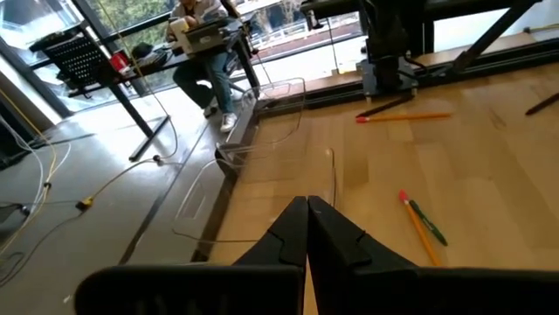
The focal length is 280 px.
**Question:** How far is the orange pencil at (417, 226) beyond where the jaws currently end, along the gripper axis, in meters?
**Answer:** The orange pencil at (417, 226) is 0.268m ahead.

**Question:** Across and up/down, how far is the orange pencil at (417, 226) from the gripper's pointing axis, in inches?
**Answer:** Go 7.6in right and 7.1in down.

